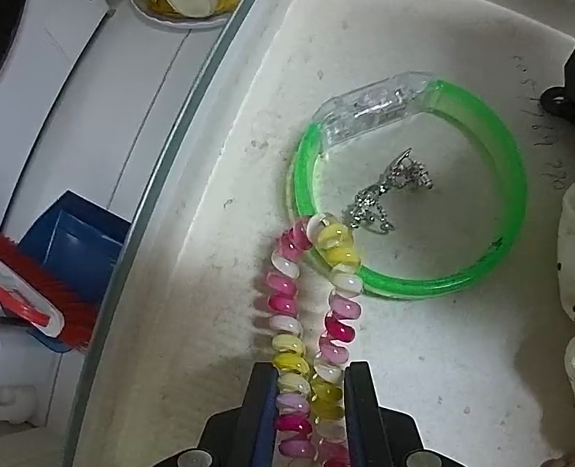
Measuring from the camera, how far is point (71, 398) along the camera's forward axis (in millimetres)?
689

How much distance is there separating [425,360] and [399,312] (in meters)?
0.02

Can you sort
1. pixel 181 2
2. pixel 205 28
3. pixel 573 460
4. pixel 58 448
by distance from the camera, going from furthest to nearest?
pixel 205 28 > pixel 181 2 > pixel 58 448 > pixel 573 460

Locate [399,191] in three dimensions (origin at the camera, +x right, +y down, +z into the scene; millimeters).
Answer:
(37, -14, 147)

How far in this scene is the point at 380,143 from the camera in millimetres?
152

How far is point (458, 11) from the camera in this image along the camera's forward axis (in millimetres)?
167

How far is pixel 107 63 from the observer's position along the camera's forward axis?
0.85 meters

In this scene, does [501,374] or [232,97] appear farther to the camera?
[232,97]

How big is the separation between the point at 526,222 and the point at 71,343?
616 millimetres

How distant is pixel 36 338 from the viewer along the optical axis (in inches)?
25.33

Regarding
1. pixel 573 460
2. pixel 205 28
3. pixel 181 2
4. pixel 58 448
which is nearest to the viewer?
pixel 573 460

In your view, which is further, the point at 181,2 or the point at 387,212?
the point at 181,2

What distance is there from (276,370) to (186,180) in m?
0.07

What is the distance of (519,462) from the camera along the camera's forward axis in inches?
4.88

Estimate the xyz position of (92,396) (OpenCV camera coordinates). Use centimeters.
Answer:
(-5.7, 4.6, 11.5)

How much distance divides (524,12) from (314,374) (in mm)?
176

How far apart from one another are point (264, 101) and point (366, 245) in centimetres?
6.6

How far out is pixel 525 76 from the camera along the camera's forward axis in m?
0.16

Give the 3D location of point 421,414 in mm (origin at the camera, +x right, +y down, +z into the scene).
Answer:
(43, 58, 131)

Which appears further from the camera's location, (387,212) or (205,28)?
(205,28)

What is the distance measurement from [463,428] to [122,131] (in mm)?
825

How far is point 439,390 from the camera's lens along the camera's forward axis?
0.13 m

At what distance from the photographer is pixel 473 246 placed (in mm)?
140
